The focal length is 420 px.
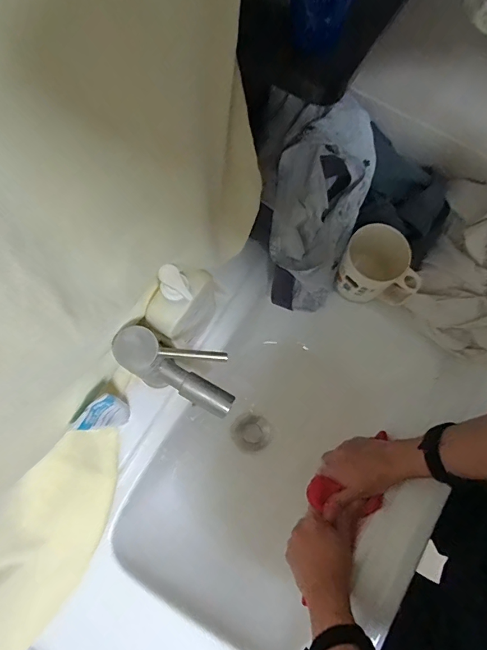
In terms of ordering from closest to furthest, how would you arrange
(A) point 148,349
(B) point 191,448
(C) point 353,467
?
(A) point 148,349, (C) point 353,467, (B) point 191,448

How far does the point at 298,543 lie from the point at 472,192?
1.648ft

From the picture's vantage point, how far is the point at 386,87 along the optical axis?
1.636 ft

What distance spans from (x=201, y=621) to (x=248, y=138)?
566 millimetres

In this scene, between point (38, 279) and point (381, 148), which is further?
point (381, 148)

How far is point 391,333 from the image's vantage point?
0.627 metres

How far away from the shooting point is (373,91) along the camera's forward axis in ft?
1.684

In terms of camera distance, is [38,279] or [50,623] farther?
[50,623]

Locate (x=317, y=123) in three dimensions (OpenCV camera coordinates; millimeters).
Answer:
(87, -237, 493)

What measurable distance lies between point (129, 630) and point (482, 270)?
2.194ft

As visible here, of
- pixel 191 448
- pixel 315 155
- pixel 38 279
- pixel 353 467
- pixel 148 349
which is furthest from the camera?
pixel 191 448

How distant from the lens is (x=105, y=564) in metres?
0.587

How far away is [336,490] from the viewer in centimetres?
56.6

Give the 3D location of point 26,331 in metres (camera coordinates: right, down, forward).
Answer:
(-0.126, 0.004, 0.244)

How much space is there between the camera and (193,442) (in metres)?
0.676

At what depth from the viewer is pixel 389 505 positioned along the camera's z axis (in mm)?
544

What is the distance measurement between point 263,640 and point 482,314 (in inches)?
19.93

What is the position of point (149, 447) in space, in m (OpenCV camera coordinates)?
(-0.131, 0.170, 0.584)

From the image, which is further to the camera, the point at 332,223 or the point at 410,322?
the point at 410,322

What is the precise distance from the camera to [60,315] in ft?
0.892

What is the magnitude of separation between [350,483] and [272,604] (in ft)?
0.645

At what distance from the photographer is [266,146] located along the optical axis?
20.09 inches

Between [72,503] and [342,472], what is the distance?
0.356m
